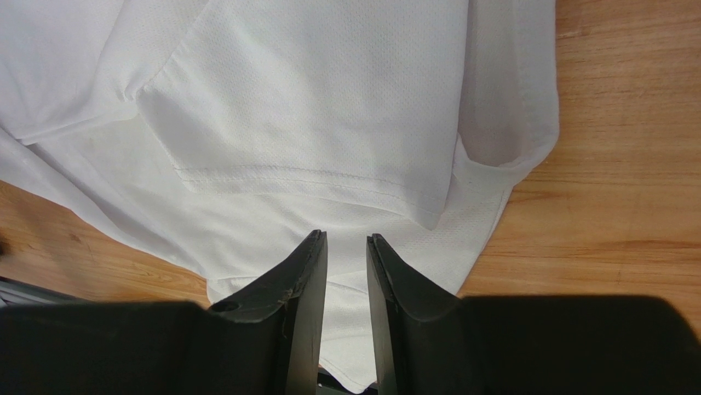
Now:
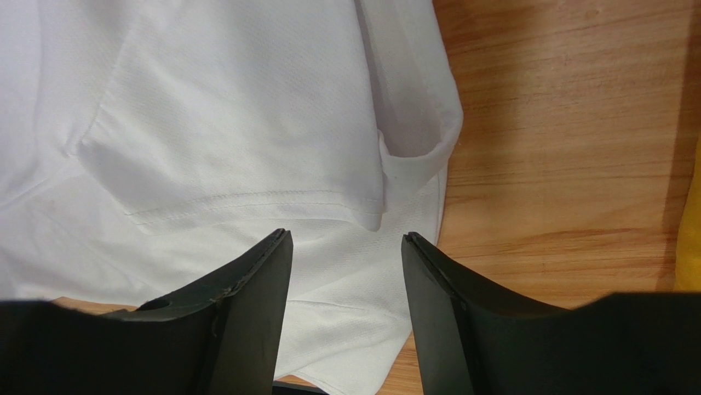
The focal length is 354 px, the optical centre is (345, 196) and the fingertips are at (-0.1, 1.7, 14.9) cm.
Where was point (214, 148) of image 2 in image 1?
[276, 118]
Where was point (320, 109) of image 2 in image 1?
[400, 100]
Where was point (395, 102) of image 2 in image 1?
[477, 104]
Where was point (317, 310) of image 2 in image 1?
[341, 293]
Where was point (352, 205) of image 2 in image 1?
[410, 199]
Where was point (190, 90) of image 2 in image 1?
[266, 55]
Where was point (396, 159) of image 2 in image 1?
[474, 165]
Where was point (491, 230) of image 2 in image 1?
[567, 231]
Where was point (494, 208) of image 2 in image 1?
[576, 209]
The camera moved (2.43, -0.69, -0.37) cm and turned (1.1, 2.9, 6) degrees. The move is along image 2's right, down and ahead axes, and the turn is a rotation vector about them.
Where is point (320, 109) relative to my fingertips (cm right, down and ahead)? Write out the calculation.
Match in image 1: (400, 100)
Lens distortion: small
Without the rotation = (400, 100) rotated by (-1.1, -2.9, -6) degrees = (372, 104)
Parallax in x = 372 - 320 = 52 px
Pixels from centre = 372 - 345 = 27 px
Depth = (focal length · move right - pixels from centre · move ahead) / parallax = (354 · 2.43 - 27 · (-0.37)) / 52 = (860.22 - (-9.99)) / 52 = 870.21 / 52 = 16.7 cm
Right of the camera = (x - centre x) · depth / focal length = (320 - 345) · 16.7 / 354 = -1.2 cm
Down from the camera = (y - centre y) · depth / focal length = (109 - 196) · 16.7 / 354 = -4.1 cm
From the fingertips = (right, down, depth) - fingertips = (-1.2, -4.1, 16.7) - (-0.1, 1.7, 14.9) = (-1.1, -5.8, 1.8) cm
Would the fingertips close on that exact spot? no
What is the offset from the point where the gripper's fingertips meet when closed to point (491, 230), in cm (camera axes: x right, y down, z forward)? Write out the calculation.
Match in image 1: (567, 231)
Lens distortion: small
Without the rotation = (567, 231) rotated by (-1.1, -2.9, -6) degrees = (546, 215)
Parallax in x = 546 - 491 = 55 px
Pixels from centre = 546 - 345 = 201 px
Depth = (focal length · move right - pixels from centre · move ahead) / parallax = (354 · 2.43 - 201 · (-0.37)) / 55 = (860.22 - (-74.37)) / 55 = 934.59 / 55 = 17.0 cm
Right of the camera = (x - centre x) · depth / focal length = (491 - 345) · 17.0 / 354 = 7.0 cm
Down from the camera = (y - centre y) · depth / focal length = (230 - 196) · 17.0 / 354 = 1.6 cm
From the fingertips = (right, down, depth) - fingertips = (7.0, 1.6, 17.0) - (-0.1, 1.7, 14.9) = (7.1, -0.1, 2.1) cm
Would the fingertips close on that exact spot? no
